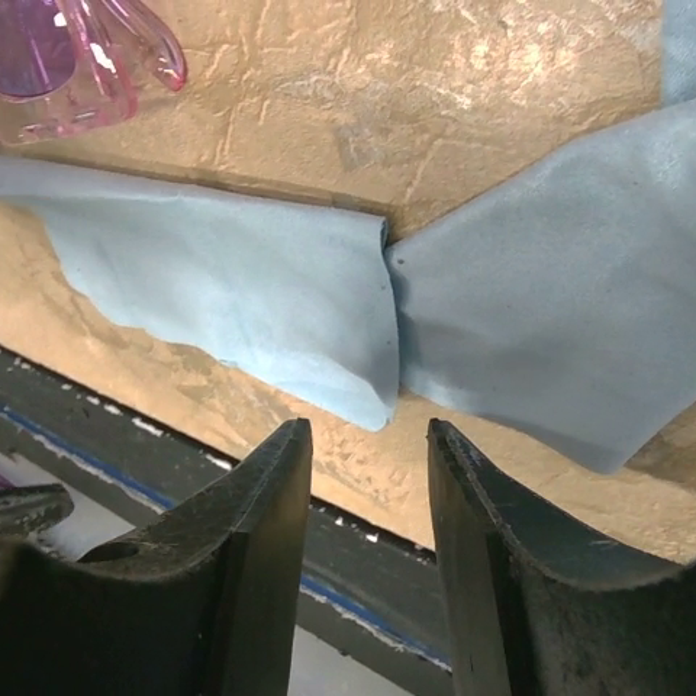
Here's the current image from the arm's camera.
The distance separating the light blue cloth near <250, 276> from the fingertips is six centimetres.
